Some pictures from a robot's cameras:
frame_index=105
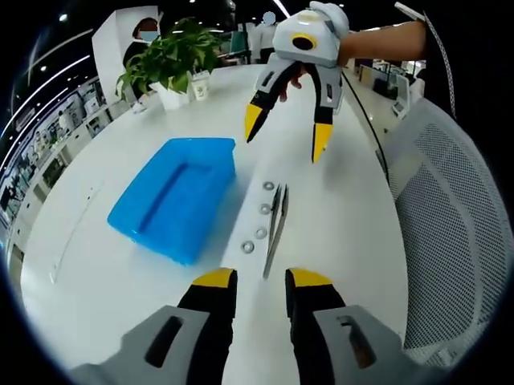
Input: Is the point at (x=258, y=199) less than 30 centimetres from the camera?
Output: Yes.
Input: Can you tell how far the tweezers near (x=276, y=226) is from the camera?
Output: About 19.0 centimetres.
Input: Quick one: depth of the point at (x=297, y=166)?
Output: About 25.5 centimetres.
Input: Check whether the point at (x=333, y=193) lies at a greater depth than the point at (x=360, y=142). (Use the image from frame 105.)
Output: No.
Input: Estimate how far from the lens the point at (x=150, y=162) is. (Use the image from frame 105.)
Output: About 20.5 centimetres.
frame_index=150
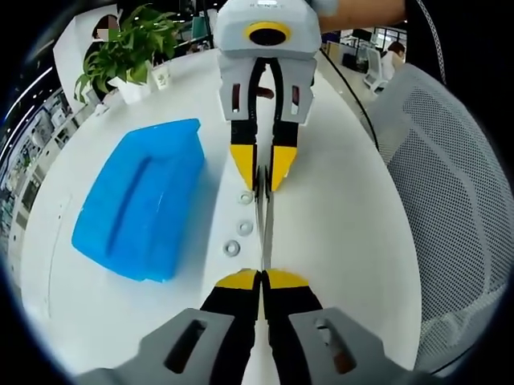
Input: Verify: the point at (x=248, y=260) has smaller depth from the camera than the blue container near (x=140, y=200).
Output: Yes.
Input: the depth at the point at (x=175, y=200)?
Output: About 13.5 centimetres.
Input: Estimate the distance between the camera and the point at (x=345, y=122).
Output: About 24.8 centimetres.
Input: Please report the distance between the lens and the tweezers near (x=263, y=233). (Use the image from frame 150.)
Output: About 14.8 centimetres.
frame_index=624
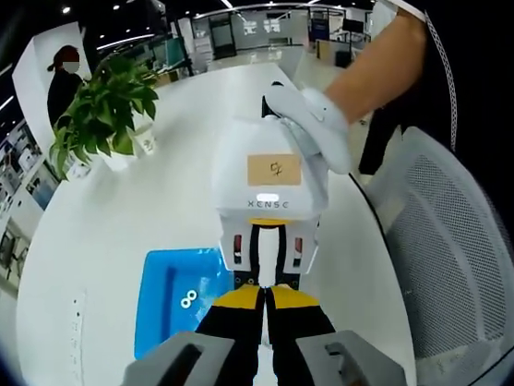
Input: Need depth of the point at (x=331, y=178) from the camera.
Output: About 36.7 centimetres.
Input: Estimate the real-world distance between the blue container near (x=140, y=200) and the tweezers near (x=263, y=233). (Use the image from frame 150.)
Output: About 14.9 centimetres.
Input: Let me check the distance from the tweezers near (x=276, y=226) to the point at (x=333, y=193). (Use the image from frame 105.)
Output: About 9.2 centimetres.
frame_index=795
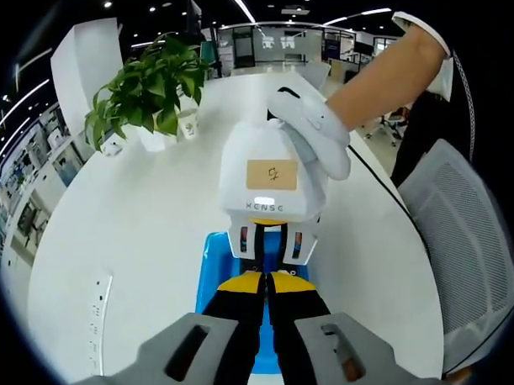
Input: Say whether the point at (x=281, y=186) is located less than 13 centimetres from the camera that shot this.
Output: Yes.
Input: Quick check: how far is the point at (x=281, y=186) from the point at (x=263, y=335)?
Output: About 19.2 centimetres.
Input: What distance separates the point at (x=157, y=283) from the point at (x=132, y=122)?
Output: About 33.8 centimetres.
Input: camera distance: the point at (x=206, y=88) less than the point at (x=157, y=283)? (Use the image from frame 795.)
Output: No.
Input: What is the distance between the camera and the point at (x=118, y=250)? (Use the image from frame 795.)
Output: About 25.6 centimetres.
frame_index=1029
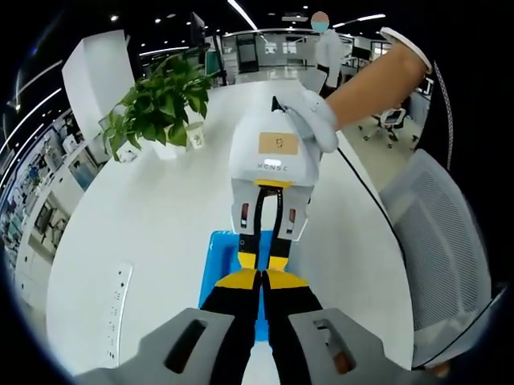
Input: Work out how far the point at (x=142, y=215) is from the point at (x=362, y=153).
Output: About 208.2 centimetres.
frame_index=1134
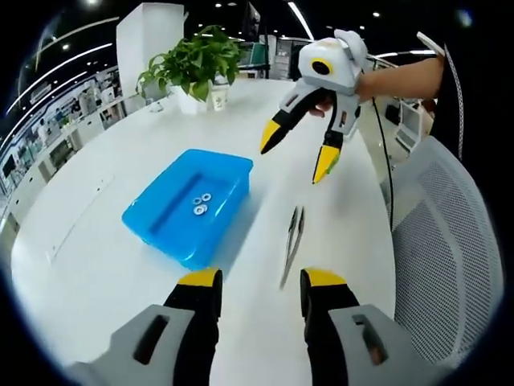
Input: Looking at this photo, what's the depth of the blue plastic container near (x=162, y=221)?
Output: About 21.8 centimetres.
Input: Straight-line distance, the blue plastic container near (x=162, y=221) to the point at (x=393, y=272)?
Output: About 34.4 centimetres.
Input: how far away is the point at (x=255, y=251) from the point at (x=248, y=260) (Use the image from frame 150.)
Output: About 0.9 centimetres.
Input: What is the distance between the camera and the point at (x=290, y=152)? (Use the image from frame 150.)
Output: About 14.4 centimetres.
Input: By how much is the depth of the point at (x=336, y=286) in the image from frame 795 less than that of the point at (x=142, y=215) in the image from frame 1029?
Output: 17.5 centimetres.
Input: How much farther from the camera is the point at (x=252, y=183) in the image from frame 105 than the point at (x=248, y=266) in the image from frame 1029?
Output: 5.7 centimetres.
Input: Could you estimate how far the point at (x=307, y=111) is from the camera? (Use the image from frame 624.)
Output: About 8.8 centimetres.
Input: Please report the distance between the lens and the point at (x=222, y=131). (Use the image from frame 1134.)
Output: About 43.6 centimetres.
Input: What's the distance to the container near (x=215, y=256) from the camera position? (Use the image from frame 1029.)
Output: About 25.9 centimetres.
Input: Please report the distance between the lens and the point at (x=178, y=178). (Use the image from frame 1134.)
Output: About 25.2 centimetres.
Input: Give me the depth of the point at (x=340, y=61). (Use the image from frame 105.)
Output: About 15.6 centimetres.
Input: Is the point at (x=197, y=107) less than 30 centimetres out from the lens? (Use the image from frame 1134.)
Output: No.
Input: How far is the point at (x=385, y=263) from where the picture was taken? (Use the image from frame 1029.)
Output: About 23.7 centimetres.
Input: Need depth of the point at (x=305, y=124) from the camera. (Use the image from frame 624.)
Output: About 9.1 centimetres.
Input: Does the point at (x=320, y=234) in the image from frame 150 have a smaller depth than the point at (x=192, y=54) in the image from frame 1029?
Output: Yes.
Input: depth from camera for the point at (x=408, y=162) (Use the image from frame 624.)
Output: About 25.0 centimetres.
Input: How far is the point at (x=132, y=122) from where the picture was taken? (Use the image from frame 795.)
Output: About 30.8 centimetres.
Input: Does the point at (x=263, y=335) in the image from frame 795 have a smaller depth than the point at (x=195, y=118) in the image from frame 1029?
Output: Yes.
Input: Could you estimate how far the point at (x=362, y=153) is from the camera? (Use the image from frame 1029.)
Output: About 170.5 centimetres.
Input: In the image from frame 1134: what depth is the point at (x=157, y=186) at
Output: About 21.3 centimetres.
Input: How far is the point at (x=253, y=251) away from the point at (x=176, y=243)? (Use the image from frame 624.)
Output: About 20.4 centimetres.
